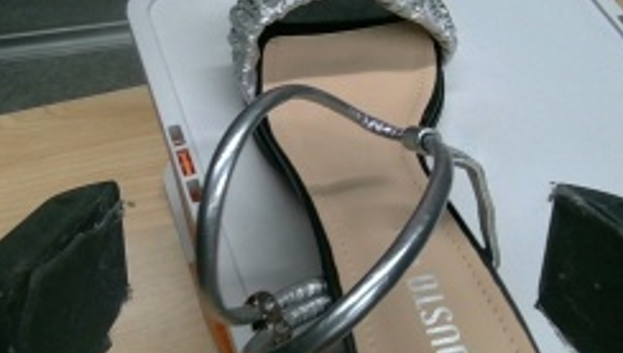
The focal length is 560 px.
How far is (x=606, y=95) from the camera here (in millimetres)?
269

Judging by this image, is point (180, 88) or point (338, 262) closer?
point (338, 262)

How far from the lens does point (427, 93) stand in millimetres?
236

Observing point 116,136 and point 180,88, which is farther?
point 116,136

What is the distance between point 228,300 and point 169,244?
0.196m

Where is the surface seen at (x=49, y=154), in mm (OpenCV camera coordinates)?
(-193, -16, 398)

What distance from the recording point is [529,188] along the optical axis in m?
0.239

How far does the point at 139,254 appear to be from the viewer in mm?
371

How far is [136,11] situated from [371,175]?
13.8 centimetres

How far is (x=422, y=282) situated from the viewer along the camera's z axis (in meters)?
0.161

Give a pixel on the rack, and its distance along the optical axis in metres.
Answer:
(532, 144), 0.250 metres

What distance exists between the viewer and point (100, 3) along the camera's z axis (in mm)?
1311

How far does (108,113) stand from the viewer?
0.422 metres

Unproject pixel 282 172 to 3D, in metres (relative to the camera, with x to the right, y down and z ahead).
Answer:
(-0.012, -0.001, 0.215)

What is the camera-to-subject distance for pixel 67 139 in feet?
1.332

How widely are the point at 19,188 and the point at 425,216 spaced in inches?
13.81

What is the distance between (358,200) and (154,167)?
0.258 meters

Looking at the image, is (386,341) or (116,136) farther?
(116,136)
